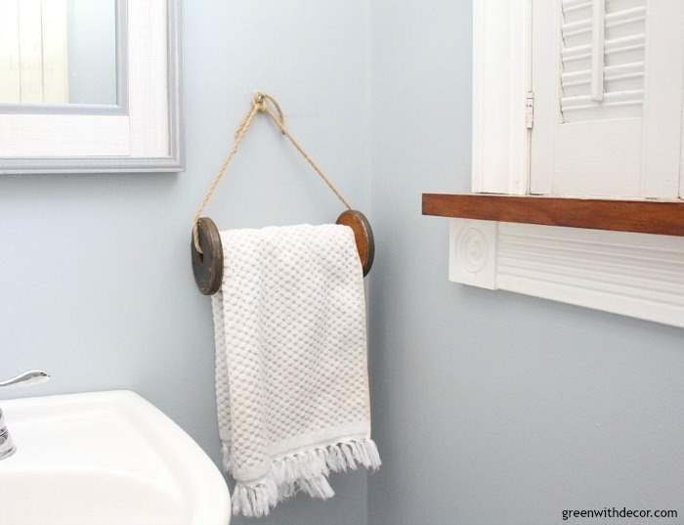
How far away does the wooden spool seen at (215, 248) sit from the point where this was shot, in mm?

1566 millimeters, roughly.

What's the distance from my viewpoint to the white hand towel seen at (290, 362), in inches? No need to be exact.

The depth is 65 inches.

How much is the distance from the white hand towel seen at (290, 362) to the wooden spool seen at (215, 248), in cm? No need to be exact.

About 20 centimeters, straight-line.

